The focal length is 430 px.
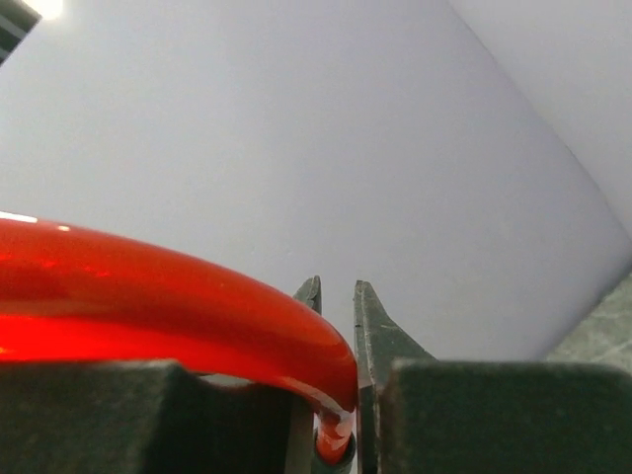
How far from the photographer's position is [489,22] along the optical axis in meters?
0.568

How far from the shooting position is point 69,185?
2.051ft

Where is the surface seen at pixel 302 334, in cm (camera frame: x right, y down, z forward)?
(-0.2, 1.5, 6.5)

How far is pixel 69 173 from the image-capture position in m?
0.623

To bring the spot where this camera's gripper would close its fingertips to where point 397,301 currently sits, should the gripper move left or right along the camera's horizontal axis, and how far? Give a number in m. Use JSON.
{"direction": "right", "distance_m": 0.121}

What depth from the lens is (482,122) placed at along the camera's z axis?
632 millimetres

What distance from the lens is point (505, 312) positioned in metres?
0.678

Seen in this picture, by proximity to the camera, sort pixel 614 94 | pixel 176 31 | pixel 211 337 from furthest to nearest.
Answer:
pixel 176 31
pixel 614 94
pixel 211 337

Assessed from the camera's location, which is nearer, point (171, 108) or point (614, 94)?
point (614, 94)

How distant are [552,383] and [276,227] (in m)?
0.616

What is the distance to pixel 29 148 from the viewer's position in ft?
2.017

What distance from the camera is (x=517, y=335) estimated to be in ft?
2.246

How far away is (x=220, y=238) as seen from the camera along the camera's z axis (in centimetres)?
64.2

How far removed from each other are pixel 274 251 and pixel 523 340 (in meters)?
0.437

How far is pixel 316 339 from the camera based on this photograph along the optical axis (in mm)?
67

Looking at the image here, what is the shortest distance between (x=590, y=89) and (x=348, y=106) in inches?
12.50

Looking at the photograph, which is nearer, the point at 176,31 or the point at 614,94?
the point at 614,94

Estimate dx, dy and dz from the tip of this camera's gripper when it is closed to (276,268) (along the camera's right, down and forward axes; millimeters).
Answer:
(-66, 28, 501)

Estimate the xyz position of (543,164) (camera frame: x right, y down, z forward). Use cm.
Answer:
(36.1, -11.5, 64.7)

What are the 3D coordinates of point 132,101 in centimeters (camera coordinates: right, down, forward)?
(-25.1, -18.7, 61.2)

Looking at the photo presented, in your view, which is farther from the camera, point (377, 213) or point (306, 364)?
point (377, 213)

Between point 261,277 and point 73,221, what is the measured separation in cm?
27.2

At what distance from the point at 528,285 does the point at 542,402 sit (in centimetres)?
72.8

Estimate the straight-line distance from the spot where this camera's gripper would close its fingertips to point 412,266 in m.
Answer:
0.530

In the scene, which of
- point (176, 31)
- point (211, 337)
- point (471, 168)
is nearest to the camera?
point (211, 337)

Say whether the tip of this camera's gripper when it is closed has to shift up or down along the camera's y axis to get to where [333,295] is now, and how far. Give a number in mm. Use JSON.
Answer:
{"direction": "down", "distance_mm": 72}

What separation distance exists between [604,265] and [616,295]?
60mm
